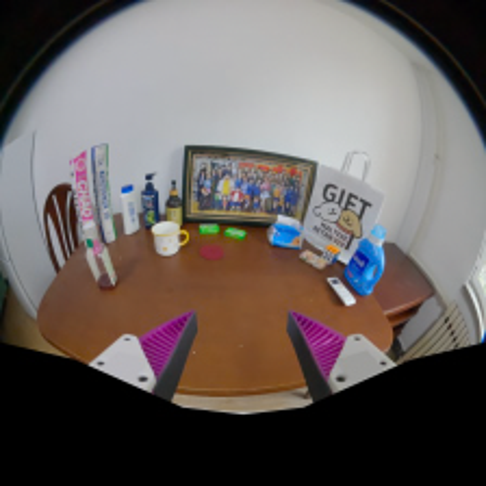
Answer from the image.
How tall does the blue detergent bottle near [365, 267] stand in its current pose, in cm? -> 21.0
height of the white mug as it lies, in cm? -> 8.9
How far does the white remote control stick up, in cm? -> 1.8
